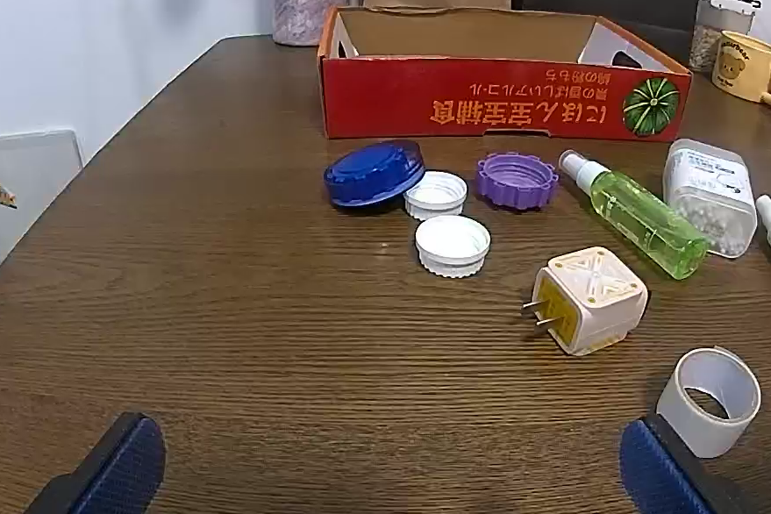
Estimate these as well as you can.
Counting objects from the left edge of the photo, would the mug be counted before the blue lid? Answer: No.
If a cord tied at the lens exactly reached the blue lid, would it be too short for the mug? Answer: Yes.
If the frame were rotated by one half-turn, where would the mug sit relative to the white plug adapter, right or left? Answer: Left.
If the image were flipped horizontally, which would be further left, the blue lid or the green spray bottle at x=636, y=214? Answer: The green spray bottle.
